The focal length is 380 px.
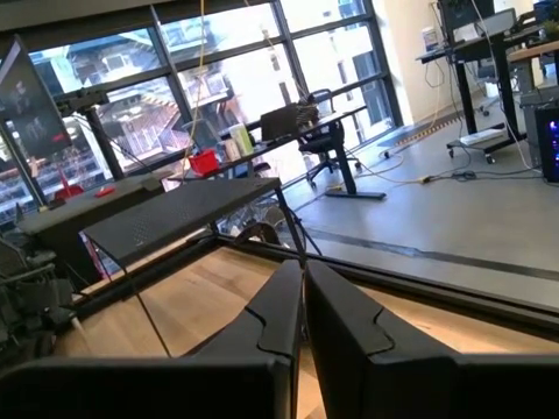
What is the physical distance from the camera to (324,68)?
14.327ft

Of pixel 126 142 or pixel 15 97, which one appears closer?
pixel 15 97

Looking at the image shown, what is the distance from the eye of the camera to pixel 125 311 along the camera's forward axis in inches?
25.90

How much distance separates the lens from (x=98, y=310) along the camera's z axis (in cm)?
70.1

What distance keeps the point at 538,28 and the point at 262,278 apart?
10.274 feet

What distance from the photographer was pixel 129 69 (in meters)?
3.419

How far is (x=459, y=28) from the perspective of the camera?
10.366 ft

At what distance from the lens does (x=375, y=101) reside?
470.9cm

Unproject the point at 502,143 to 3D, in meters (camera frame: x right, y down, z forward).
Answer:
(1.899, -0.561, 3.256)

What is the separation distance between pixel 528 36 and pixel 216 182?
10.312 ft

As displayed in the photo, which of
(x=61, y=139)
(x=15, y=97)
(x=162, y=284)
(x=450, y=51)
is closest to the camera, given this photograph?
(x=162, y=284)

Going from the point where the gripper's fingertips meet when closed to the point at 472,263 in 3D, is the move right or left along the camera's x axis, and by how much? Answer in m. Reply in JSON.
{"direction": "right", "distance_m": 0.976}

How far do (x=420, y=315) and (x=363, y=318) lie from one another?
1.171 feet

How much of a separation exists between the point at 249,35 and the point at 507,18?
2316 mm

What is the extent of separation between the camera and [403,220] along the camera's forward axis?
269.4cm

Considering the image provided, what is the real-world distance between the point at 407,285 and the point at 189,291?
14.79 inches

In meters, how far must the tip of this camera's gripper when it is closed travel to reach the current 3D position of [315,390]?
0.278

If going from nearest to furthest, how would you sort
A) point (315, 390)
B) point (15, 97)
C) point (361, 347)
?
point (361, 347)
point (315, 390)
point (15, 97)

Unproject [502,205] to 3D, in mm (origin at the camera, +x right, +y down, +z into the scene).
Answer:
(1413, -26, 2423)

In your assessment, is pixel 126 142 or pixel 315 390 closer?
pixel 315 390

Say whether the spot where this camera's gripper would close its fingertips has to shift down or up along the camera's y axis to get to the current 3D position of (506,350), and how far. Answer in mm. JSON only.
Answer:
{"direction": "down", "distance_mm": 99}

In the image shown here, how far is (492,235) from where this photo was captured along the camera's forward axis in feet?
6.975

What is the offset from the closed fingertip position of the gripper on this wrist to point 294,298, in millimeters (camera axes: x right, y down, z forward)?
(-5, 0, -30)

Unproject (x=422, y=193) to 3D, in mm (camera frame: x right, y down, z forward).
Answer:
(1133, -125, 3038)

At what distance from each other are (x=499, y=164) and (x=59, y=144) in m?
3.130

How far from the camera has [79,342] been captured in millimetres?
596
